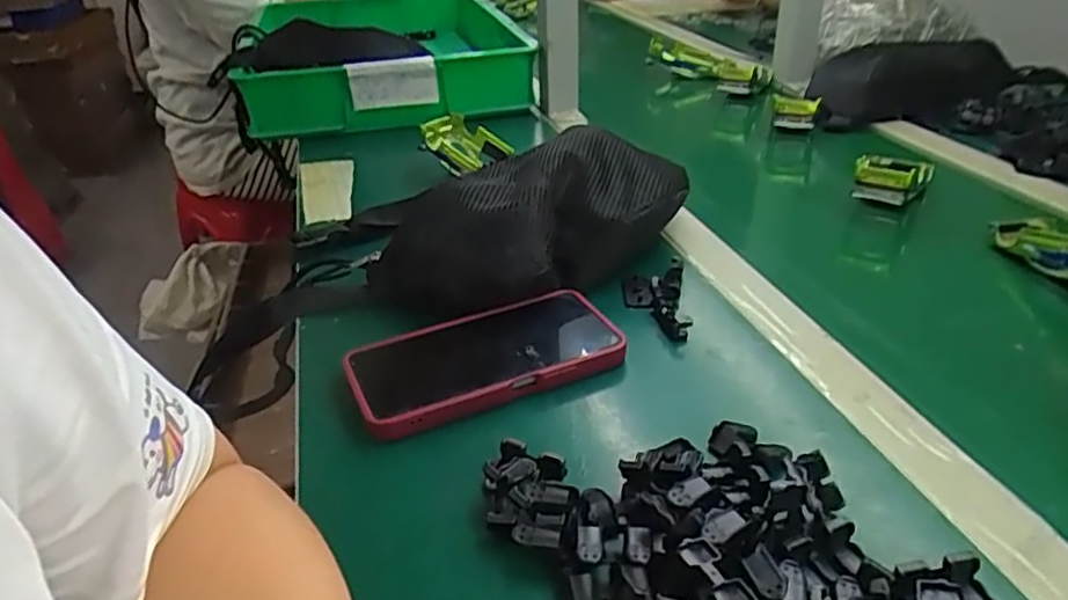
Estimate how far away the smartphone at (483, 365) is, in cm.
45.5
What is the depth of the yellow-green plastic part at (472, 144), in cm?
73.2
